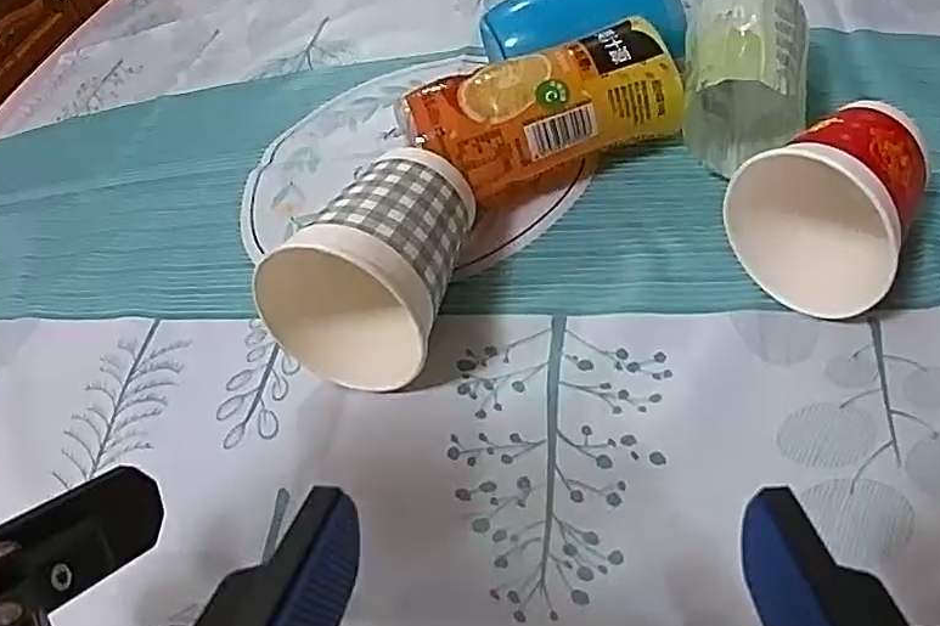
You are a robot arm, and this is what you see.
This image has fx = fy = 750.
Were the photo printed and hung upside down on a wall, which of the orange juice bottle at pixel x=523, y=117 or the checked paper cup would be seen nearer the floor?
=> the orange juice bottle
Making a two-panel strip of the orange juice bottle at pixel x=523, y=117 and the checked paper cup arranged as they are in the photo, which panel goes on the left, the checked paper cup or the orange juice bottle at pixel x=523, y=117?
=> the checked paper cup
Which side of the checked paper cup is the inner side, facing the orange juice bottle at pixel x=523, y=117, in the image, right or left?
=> right
